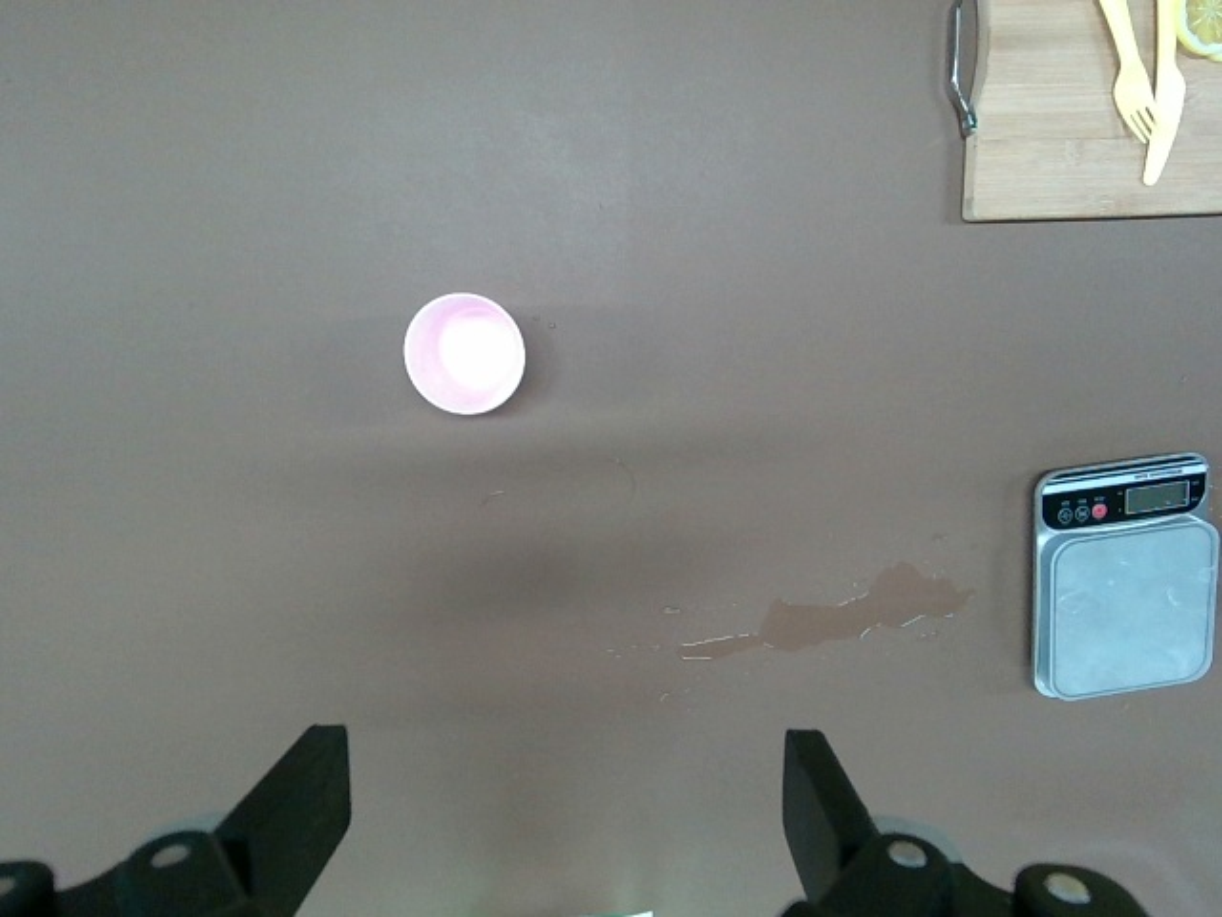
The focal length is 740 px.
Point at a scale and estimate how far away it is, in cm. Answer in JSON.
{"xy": [1127, 539], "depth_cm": 59.3}
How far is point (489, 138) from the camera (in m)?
0.516
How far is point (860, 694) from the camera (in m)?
0.639
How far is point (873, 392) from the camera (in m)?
0.580
